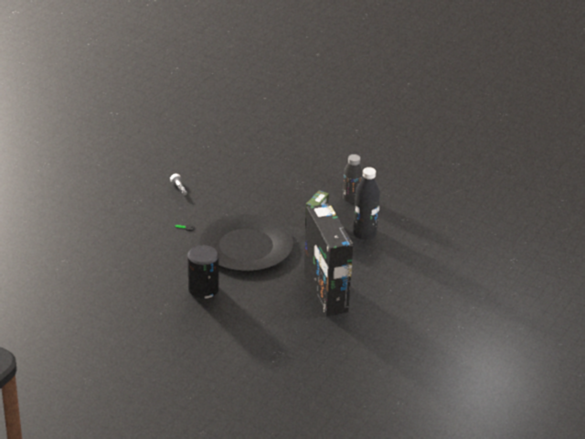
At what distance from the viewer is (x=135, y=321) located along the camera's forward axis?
3425mm

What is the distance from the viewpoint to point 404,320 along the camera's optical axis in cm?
345.8

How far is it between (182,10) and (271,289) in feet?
4.732

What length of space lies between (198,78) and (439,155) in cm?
78.2

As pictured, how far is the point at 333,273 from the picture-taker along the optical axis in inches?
133.45

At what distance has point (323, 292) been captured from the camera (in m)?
3.452

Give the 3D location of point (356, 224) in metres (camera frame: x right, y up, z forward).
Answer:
(0.163, -0.013, 3.696)

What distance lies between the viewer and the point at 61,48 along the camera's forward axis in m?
4.450

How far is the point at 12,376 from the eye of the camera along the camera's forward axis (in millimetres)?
2611

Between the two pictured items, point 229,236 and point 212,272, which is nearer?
point 212,272

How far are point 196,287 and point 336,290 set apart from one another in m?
0.336

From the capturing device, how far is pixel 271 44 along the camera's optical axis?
451.3 centimetres

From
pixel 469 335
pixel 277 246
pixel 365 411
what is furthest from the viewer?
pixel 277 246

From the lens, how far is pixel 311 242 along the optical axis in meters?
3.483

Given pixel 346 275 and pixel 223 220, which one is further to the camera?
pixel 223 220

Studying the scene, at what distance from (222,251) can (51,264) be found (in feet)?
1.384

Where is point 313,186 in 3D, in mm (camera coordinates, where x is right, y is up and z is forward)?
(55, 89, 3898)
